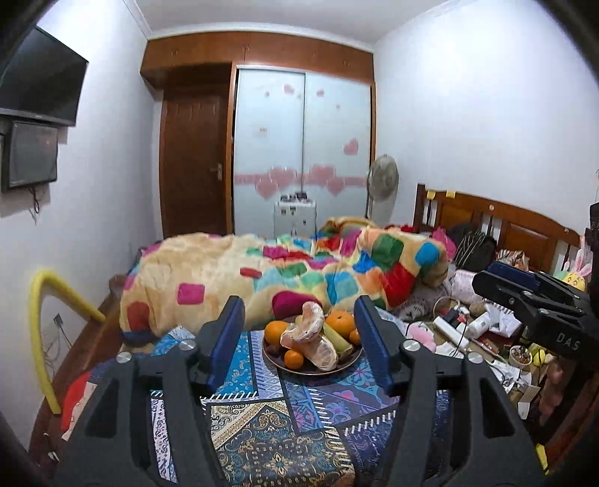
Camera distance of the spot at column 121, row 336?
55.7 centimetres
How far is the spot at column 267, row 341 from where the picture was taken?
41.8 centimetres
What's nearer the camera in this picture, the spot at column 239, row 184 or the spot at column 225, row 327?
The spot at column 225, row 327
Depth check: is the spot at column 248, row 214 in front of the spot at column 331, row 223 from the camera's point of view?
No
